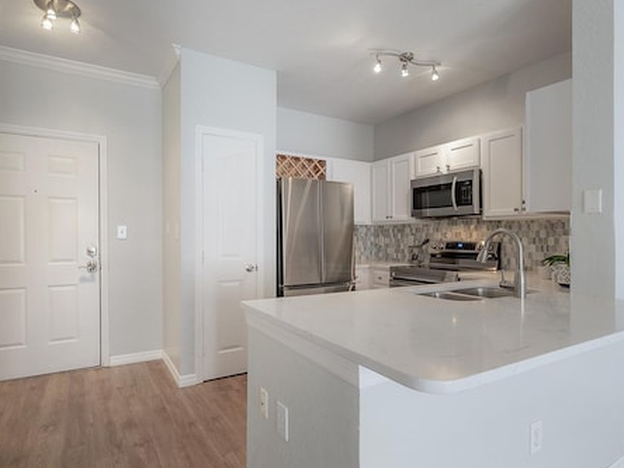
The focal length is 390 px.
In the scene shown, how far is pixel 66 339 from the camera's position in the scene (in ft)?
10.7

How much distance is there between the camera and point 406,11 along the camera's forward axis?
102 inches

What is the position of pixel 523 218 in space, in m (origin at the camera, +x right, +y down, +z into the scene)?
(1.86, -0.13, 3.48)

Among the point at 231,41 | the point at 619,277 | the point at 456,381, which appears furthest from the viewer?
the point at 231,41

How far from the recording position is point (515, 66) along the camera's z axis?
3460 mm

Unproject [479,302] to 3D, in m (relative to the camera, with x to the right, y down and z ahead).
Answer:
(0.72, 0.30, 1.68)

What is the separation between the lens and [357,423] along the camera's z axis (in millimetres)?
1024

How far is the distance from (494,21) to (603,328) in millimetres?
2325

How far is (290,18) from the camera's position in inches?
104

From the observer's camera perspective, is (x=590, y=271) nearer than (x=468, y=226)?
Yes

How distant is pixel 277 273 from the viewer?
3467mm

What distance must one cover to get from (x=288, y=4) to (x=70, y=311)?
293 centimetres

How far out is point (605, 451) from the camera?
1764mm

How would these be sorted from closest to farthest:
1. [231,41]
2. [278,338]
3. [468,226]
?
1. [278,338]
2. [231,41]
3. [468,226]

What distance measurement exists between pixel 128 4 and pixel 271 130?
53.1 inches

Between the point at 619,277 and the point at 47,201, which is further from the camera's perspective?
the point at 47,201

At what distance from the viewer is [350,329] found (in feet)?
3.87

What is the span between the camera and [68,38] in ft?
9.47

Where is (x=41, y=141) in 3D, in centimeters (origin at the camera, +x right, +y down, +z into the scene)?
(-222, -75, 319)

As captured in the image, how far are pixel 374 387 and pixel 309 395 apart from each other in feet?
0.93

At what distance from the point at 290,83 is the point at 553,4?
2.13 m

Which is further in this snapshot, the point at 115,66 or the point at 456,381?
the point at 115,66

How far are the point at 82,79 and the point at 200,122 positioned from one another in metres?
1.19
